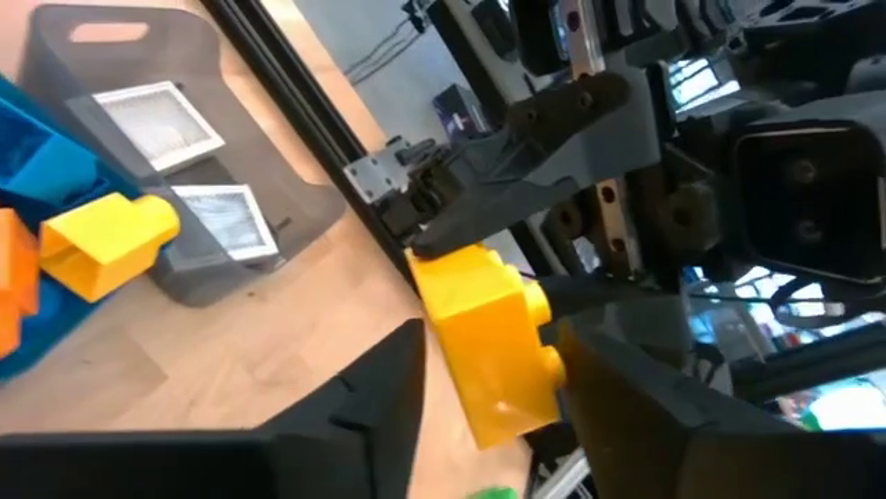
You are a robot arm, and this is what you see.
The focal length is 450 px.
width of the yellow block located at (103, 240): 4.2 cm.
depth to the yellow block located at (103, 240): 20.7 cm.
